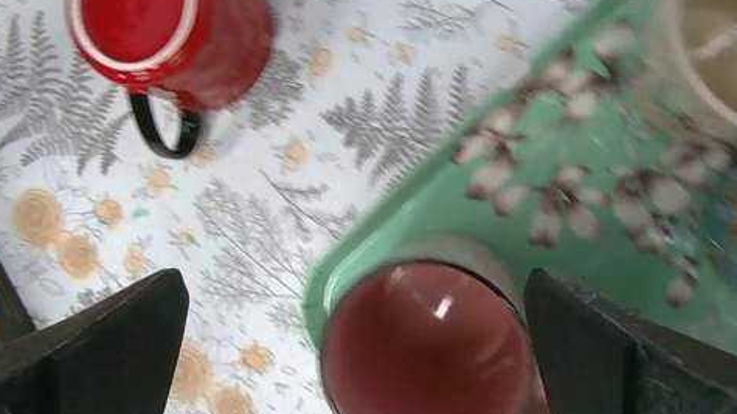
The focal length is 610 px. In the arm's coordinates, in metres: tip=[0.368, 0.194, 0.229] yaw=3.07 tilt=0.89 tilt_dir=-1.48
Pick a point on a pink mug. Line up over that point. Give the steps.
Pink mug: at (427, 360)
Spot straight below the gripper: (402, 258)
Gap right in the picture ≈ 0.007 m
Gap up in the picture ≈ -0.047 m
Picture right, in the arm's axes = (cos(yaw), sin(yaw)) = (cos(3.07), sin(3.07)) = (-0.997, 0.072)
Picture up, in the arm's axes = (-sin(yaw), cos(yaw)) = (-0.072, -0.997)
Move = gap right * picture right + gap up * picture up = 0.007 * (-0.997, 0.072) + (-0.047) * (-0.072, -0.997) = (-0.004, 0.047) m
New position = tip + move = (0.368, 0.194) + (-0.004, 0.047) = (0.364, 0.241) m
Distance to move = sqrt((-0.004)^2 + 0.047^2) = 0.047 m
Lined up before moving (within 0.02 m)? 0.047 >= 0.02, so no
